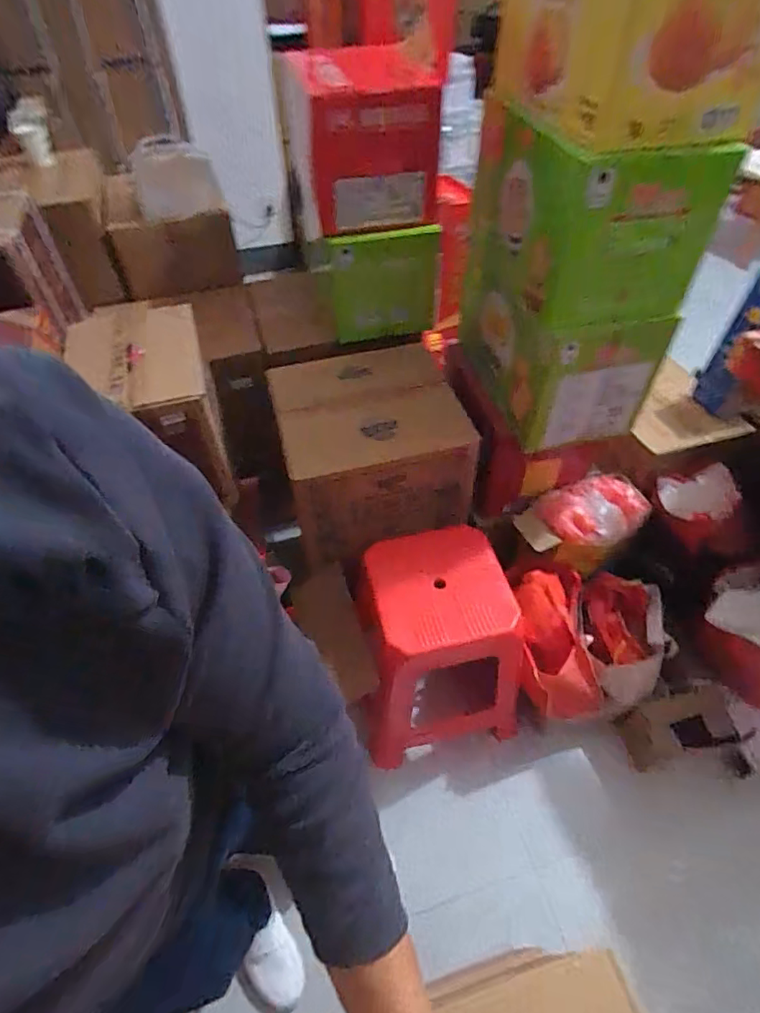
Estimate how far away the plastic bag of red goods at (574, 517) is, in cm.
125.0
